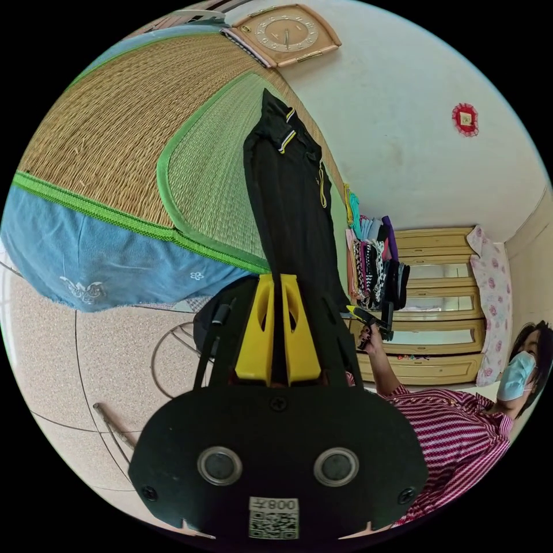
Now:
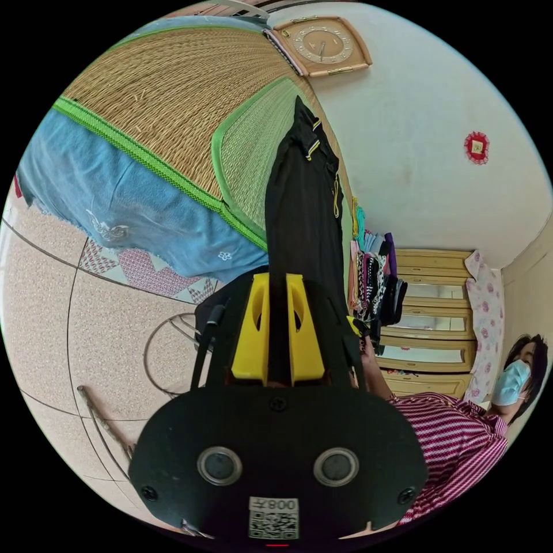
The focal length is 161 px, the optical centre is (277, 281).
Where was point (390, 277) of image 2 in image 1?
[391, 262]
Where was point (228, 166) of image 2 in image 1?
[178, 189]
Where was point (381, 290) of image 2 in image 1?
[381, 277]
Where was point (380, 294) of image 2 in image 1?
[380, 281]
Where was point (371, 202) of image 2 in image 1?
[364, 186]
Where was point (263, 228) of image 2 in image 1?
[227, 243]
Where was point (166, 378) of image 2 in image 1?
[175, 387]
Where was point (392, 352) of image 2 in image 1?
[401, 337]
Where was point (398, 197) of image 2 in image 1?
[391, 179]
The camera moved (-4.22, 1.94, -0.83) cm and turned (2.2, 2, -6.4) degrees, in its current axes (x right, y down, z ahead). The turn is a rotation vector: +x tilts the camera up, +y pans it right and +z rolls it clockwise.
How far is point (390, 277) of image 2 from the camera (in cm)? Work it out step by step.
Match in image 1: (391, 262)
Lens distortion: too large to triangulate
Depth by eye: about 99.8 cm
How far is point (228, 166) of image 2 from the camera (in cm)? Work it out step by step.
Match in image 1: (178, 189)
Lens distortion: too large to triangulate
Depth by eye: about 13.3 cm
